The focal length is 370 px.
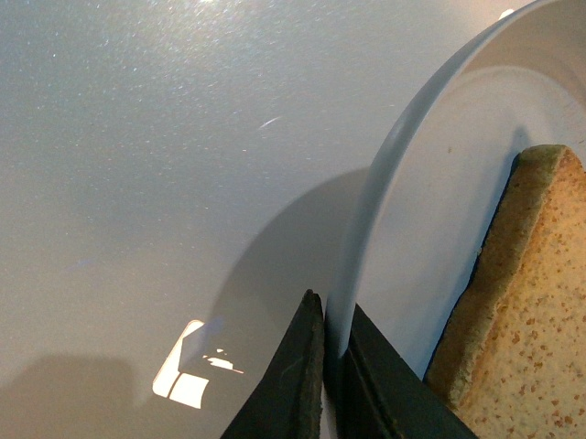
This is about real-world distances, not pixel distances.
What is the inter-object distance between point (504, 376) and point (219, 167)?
148 mm

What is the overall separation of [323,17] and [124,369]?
8.31 inches

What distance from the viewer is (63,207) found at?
0.16 m

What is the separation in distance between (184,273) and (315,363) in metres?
0.12

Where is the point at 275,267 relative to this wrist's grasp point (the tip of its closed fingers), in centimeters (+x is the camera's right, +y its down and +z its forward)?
(-1.8, 0.2, 9.9)

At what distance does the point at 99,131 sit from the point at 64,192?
32 millimetres

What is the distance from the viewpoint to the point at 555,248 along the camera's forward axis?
0.432 ft

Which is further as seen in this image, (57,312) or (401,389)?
(57,312)

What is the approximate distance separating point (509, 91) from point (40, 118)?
19.0 centimetres

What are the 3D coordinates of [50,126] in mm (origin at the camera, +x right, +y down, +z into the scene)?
(-106, -43, 158)

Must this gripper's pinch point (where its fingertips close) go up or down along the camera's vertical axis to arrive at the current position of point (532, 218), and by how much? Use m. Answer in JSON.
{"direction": "up", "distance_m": 0.024}

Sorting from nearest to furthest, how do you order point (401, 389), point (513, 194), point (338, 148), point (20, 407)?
point (401, 389) < point (513, 194) < point (20, 407) < point (338, 148)

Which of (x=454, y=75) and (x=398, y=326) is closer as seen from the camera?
(x=454, y=75)

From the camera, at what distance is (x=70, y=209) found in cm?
16.3

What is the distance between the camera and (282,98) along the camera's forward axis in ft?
0.64

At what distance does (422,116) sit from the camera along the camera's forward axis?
0.263 feet

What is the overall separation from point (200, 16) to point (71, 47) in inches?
2.38

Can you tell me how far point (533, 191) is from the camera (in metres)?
0.14

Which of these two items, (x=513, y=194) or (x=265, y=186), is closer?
(x=513, y=194)

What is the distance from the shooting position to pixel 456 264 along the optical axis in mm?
131

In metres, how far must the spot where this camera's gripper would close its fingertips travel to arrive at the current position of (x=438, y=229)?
0.05

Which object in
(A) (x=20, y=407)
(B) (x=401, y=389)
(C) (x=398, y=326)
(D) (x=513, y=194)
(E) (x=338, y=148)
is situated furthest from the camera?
(E) (x=338, y=148)

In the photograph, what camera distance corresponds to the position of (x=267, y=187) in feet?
0.64

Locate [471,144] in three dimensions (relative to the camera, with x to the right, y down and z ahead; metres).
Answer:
(0.063, -0.028, 0.127)

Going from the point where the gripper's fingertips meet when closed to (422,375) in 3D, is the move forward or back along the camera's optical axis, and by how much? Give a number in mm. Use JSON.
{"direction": "forward", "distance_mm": 25}

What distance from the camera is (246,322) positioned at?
0.647ft

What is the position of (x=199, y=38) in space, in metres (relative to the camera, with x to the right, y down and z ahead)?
(-0.046, -0.092, 0.179)
